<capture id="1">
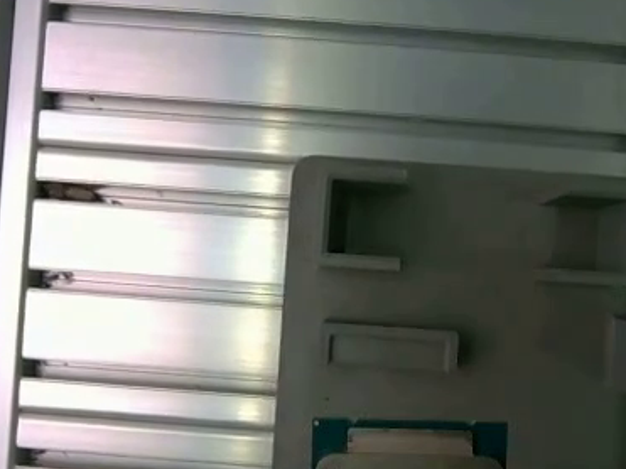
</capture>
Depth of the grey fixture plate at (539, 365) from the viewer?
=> Roughly 11.0 in
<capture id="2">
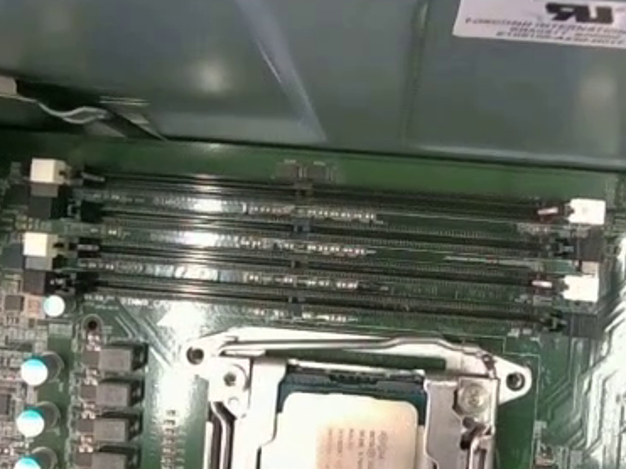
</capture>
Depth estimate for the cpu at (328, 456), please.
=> Roughly 7.5 in
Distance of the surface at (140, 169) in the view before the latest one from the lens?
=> Roughly 11.9 in
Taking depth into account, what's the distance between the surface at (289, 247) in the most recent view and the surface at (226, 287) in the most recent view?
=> Roughly 0.9 in
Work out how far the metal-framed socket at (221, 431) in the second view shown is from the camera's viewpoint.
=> Roughly 7.7 in
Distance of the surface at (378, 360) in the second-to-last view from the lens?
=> Roughly 10.9 in
